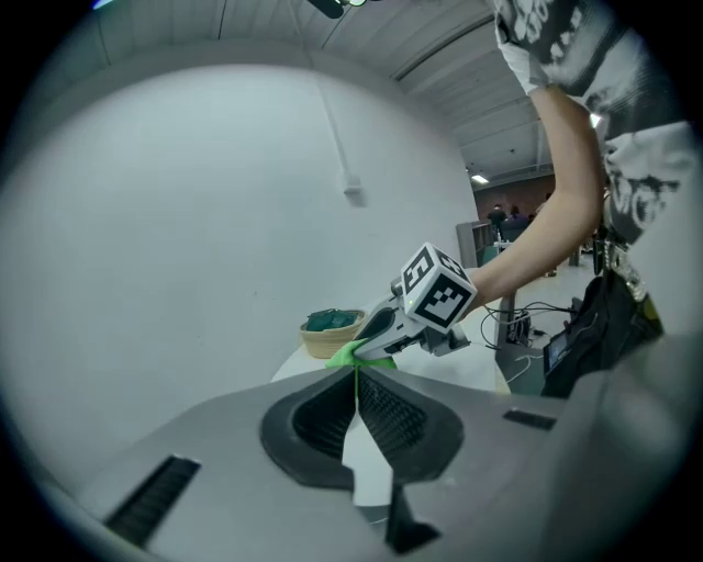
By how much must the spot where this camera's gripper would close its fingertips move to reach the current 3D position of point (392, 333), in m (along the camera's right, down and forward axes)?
(0.047, 0.018, 0.107)

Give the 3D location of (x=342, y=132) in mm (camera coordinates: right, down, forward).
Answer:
(-56, -797, 706)

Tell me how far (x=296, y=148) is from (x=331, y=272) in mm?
579

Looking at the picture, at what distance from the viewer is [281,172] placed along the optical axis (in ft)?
1.87

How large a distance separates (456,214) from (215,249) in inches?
71.70

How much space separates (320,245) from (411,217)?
25.92 inches

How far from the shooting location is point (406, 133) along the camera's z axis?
39.45 inches

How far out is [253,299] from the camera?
1.769ft

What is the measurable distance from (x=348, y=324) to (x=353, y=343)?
0.659 ft

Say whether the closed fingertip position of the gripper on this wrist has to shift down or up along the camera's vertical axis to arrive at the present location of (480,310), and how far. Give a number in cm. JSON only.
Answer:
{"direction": "down", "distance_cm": 4.2}

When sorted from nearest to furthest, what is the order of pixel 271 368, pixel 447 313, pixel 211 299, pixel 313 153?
pixel 447 313 → pixel 211 299 → pixel 271 368 → pixel 313 153

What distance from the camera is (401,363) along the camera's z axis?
0.36 metres

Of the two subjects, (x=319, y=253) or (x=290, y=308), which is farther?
(x=319, y=253)

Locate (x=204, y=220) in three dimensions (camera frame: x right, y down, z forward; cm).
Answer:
(-50.7, -21.0, 43.7)

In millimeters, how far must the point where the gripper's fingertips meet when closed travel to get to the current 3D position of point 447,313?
118

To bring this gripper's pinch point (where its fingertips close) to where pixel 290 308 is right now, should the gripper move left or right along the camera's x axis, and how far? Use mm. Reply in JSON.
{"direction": "left", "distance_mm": 248}

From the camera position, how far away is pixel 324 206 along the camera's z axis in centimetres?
67.8

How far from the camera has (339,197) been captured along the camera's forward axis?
28.20 inches

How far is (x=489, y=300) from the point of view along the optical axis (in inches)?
7.66

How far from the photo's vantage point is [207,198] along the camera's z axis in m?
0.43

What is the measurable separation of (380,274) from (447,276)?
70.1 centimetres

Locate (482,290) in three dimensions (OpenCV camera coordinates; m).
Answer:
(0.178, 0.013, 0.193)

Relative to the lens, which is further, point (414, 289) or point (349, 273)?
point (349, 273)

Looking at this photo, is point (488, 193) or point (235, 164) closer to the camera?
point (235, 164)

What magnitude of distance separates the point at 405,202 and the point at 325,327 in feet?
2.99

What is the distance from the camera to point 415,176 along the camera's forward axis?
1033 mm

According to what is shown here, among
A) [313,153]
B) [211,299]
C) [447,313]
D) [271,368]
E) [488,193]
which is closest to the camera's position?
[447,313]
